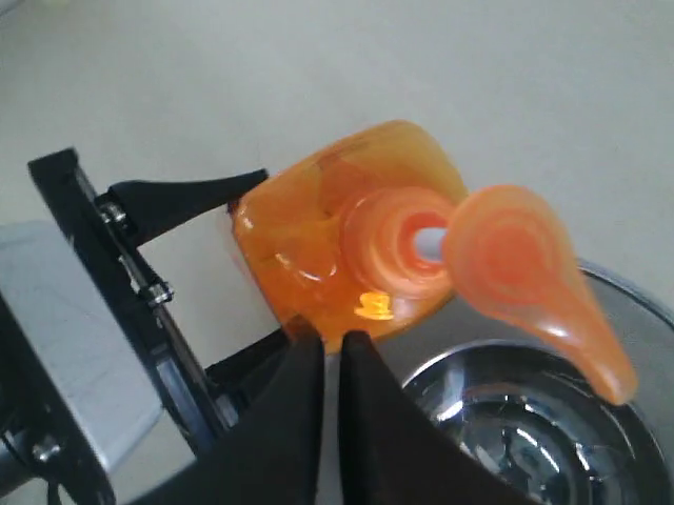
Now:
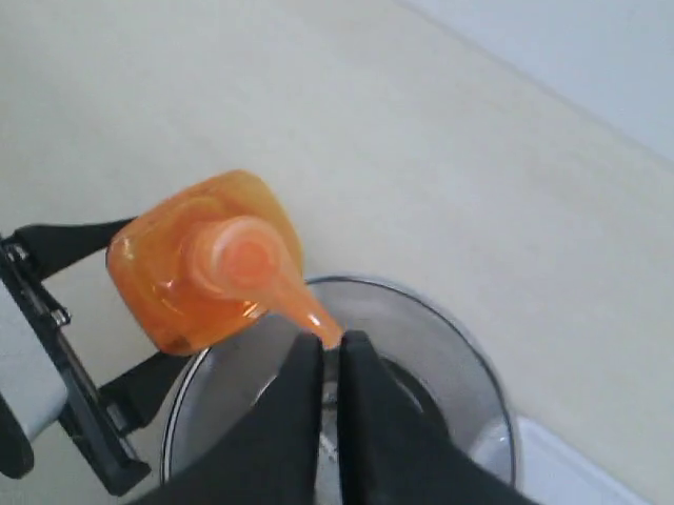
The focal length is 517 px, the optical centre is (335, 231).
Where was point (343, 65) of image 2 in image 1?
out of view
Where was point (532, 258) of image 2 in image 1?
out of view
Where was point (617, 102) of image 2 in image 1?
out of view
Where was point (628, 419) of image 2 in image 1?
out of view
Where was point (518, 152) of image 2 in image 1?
out of view
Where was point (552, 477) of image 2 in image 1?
out of view
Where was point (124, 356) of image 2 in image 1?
[245, 318]
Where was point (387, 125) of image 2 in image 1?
[559, 52]
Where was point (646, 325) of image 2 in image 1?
out of view
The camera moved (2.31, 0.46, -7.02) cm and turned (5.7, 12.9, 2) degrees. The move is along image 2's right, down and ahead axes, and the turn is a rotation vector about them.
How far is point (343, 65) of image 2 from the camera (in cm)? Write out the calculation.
In image 1: out of view, so can't triangulate
Depth ≈ 57.8 cm
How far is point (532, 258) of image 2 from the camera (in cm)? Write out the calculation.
In image 1: out of view, so can't triangulate
Depth ≈ 46.6 cm
